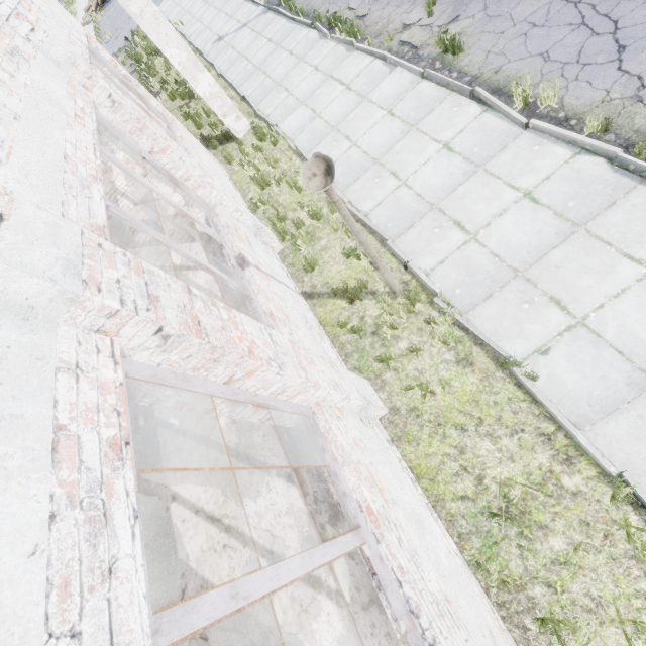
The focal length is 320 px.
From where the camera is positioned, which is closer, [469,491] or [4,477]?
[4,477]

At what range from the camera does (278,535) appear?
3.98m

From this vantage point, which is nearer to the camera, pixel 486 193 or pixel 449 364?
pixel 449 364

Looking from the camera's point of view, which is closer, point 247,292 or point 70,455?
point 70,455

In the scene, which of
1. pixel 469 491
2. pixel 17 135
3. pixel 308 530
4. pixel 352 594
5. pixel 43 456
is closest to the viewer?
pixel 43 456

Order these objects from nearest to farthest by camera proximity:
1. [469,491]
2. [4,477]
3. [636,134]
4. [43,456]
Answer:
[4,477] → [43,456] → [469,491] → [636,134]

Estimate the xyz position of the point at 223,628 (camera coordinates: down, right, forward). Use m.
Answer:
(3.70, -1.20, 3.91)

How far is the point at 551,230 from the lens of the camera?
4785 mm

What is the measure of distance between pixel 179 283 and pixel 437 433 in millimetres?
3956

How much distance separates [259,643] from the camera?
3.65 m

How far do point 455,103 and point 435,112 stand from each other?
395 millimetres

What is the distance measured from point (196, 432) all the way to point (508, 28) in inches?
384

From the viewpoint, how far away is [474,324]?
486 cm

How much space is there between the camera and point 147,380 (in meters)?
1.98

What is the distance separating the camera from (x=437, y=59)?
7.23 metres

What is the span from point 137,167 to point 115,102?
34.8 inches

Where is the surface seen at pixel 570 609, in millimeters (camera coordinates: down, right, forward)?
(3006, 2603, 3393)

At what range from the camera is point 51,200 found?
7.05 ft

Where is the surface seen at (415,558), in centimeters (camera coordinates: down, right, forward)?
(213, 84, 293)

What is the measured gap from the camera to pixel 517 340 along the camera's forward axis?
14.8ft

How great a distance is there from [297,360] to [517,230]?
164 inches

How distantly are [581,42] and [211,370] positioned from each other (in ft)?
26.6

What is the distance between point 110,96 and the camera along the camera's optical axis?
443cm
